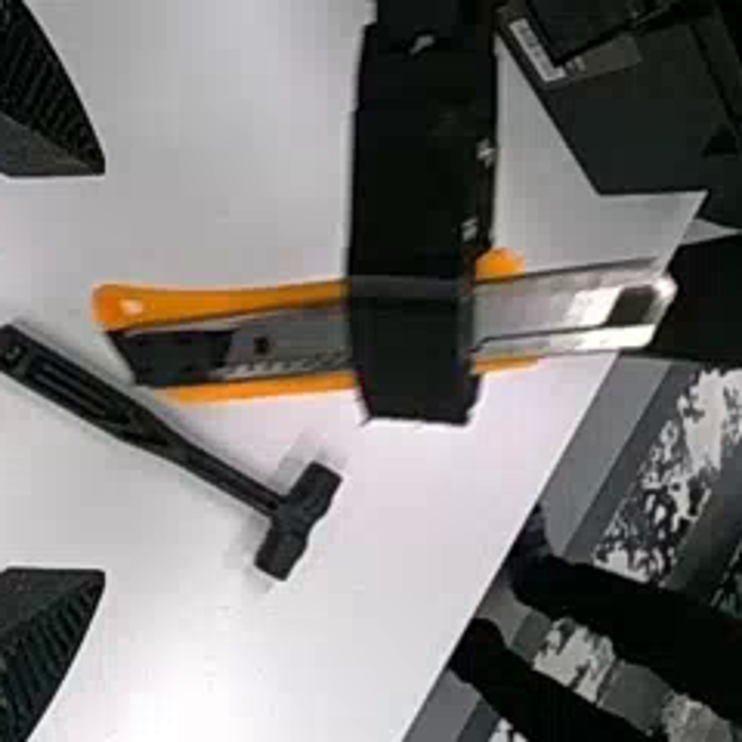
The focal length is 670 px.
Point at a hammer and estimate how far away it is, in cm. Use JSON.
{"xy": [13, 353], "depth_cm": 30.1}
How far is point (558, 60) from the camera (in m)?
0.408
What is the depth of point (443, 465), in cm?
47.5
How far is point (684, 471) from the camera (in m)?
2.084
